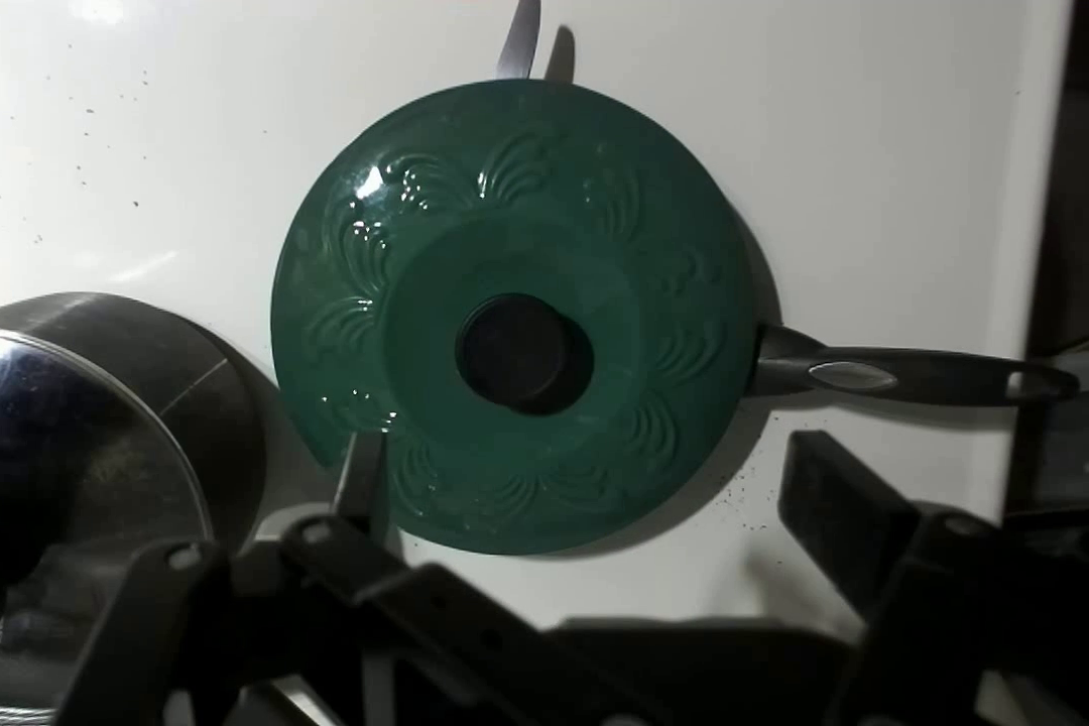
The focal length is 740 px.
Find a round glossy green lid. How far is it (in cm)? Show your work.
Location: (514, 193)
Opposite edges: (332, 163), (698, 465)
Apparent span = √((698 - 332)² + (465 - 163)²) = 475 px
Real span ≈ 23.5 cm
Depth = focal length × real span / apparent span = 740 × 23.5 / 475 = 36.6 cm
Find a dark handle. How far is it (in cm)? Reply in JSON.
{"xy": [895, 374], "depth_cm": 34.9}
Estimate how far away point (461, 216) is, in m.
0.340
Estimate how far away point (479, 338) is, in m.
0.337
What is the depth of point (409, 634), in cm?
8.6
